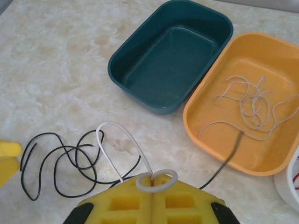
- Camera distance of point (184, 34), in centimeters? Tell me briefly.
- Approximately 43.1 cm.
- Is the separation between point (144, 48) and the camera under 80 cm?
- Yes.
- how far away is point (28, 190) from the camera in this shot
In centimeters, please. Tell me briefly.
- 33.8 cm.
- Give me the range from the camera to point (76, 133). In centimeters, please. Tell me briefly.
- Depth: 37.1 cm.
